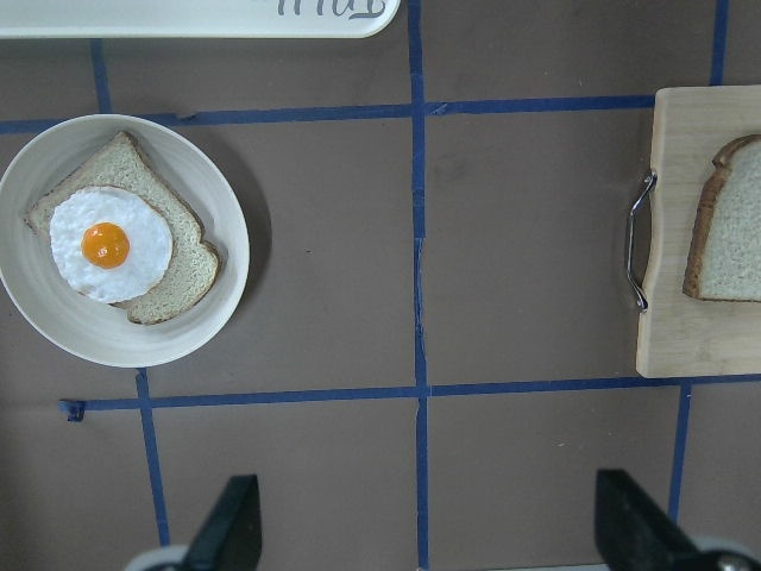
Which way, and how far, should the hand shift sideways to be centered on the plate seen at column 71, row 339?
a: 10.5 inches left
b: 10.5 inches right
a
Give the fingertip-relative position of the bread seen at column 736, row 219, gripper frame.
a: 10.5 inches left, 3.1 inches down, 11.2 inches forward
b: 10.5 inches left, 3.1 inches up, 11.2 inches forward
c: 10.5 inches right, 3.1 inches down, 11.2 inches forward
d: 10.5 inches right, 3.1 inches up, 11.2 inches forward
d
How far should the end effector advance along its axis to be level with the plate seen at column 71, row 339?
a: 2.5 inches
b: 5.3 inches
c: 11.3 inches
c
